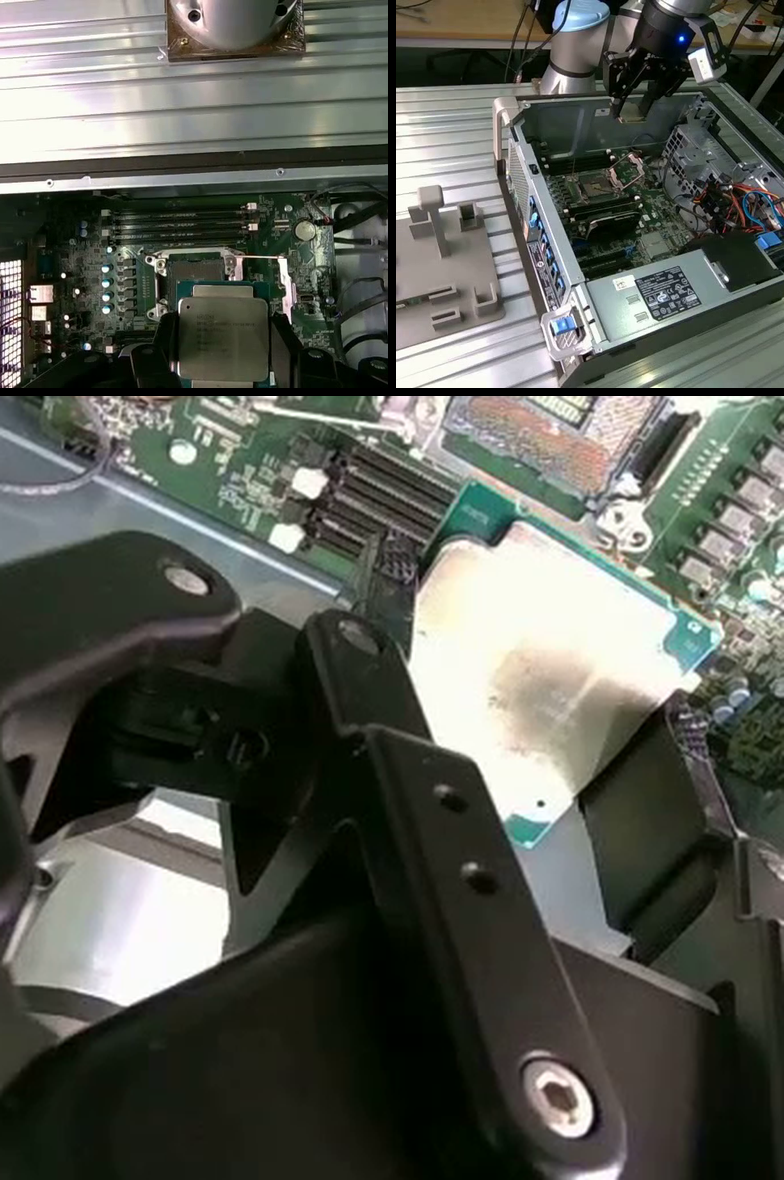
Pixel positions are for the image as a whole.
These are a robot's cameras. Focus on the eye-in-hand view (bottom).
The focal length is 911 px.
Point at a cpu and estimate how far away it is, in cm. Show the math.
Position in the image: (547, 666)
Endpoints: (430, 575), (619, 749)
Span in the image = √((619 - 430)² + (749 - 575)²) = 257 px
True span ≈ 4.4 cm
Depth = focal length · true span / span in the image = 911 · 4.4 / 257 = 15.6 cm
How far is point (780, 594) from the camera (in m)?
0.318
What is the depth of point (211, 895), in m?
0.428
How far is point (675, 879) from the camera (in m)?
0.140
